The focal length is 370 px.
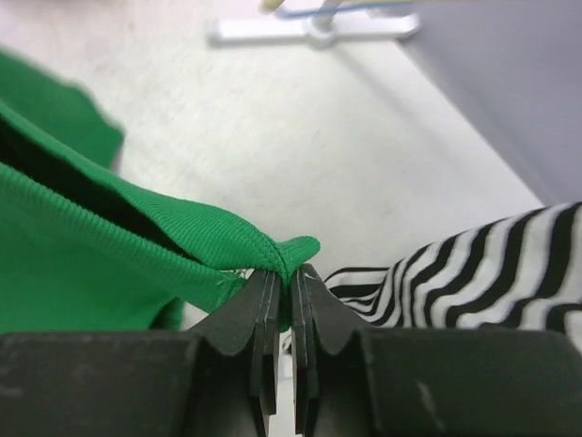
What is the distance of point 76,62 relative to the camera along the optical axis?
51.5 cm

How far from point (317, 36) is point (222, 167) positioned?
10.53 inches

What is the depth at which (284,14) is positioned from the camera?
2.003 feet

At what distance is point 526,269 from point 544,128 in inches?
15.75

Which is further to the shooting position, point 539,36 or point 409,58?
point 409,58

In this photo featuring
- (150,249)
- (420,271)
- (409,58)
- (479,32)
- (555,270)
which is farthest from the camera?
(409,58)

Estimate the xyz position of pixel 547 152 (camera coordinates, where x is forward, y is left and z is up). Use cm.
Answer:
(63.2, -44.1, 11.3)

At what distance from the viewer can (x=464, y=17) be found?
22.97 inches

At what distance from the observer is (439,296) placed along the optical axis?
0.34 metres

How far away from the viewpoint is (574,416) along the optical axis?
0.03 metres

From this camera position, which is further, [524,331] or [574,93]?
[574,93]

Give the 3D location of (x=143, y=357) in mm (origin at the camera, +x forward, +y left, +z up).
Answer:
(31, 13, -12)

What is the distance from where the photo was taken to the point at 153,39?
550mm

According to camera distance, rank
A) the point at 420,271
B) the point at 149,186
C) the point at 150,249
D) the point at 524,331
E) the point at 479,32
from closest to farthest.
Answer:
1. the point at 524,331
2. the point at 150,249
3. the point at 420,271
4. the point at 149,186
5. the point at 479,32

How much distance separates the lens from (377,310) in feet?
1.55

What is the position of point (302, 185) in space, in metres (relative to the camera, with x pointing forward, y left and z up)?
(0.567, -0.017, 0.050)

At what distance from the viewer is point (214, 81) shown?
56.2cm

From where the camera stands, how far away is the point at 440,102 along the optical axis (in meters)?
0.66

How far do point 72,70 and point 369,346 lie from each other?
0.61 m

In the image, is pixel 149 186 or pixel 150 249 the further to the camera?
pixel 149 186

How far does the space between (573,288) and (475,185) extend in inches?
15.50

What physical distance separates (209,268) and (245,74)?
1.656 ft

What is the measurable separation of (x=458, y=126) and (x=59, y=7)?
26.15 inches
